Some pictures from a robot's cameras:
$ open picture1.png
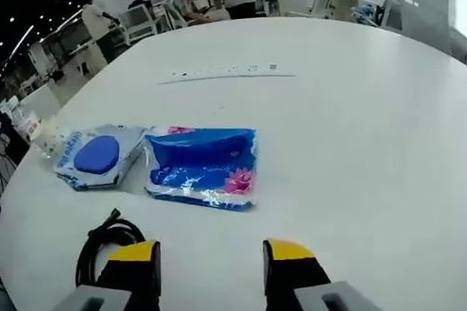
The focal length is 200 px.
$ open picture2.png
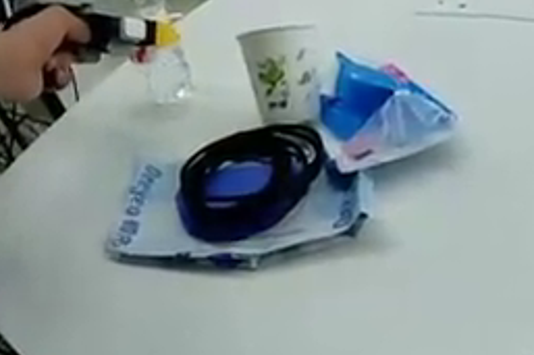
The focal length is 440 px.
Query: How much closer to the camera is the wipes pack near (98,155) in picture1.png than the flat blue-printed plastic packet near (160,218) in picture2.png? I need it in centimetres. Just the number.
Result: 6.3
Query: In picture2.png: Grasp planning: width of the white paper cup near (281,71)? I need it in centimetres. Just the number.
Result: 5.6
